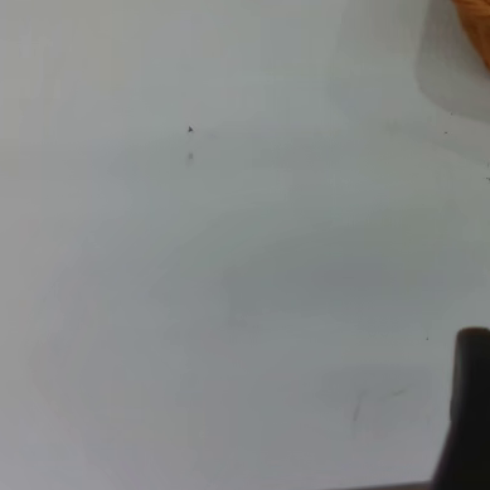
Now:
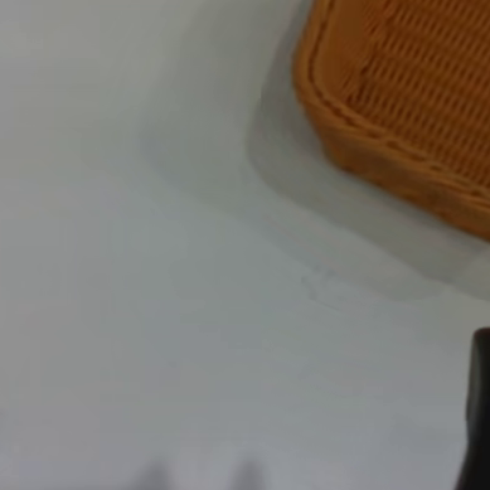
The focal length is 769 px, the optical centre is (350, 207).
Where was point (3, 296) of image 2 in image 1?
[240, 224]
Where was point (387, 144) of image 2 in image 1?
out of view
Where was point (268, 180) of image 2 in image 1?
[440, 103]
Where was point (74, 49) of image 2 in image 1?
[262, 31]
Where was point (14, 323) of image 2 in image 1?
[253, 243]
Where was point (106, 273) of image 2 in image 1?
[318, 196]
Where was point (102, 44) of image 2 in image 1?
[283, 23]
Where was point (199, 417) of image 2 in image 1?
[417, 300]
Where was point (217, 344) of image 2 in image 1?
[421, 240]
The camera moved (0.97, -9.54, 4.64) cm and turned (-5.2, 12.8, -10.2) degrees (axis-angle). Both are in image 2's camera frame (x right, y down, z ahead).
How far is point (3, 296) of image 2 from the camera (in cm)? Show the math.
In image 1: (240, 224)
Lens distortion: small
Without the rotation = (240, 224) rotated by (5.2, -12.8, 10.2) degrees = (61, 116)
Parallax in y = 116 - 296 = -180 px
Pixels from centre = 116 - 207 = -91 px
Depth = (focal length × move down - pixels from centre × move ahead) / parallax = (769 × (-9.54) - (-91) × 4.64) / (-180) = (-7336.26 - (-422.24)) / (-180) = -6914.02 / (-180) = 38.4 cm
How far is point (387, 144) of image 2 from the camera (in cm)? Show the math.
In image 1: out of view, so can't triangulate
Estimated depth ≈ 36.9 cm
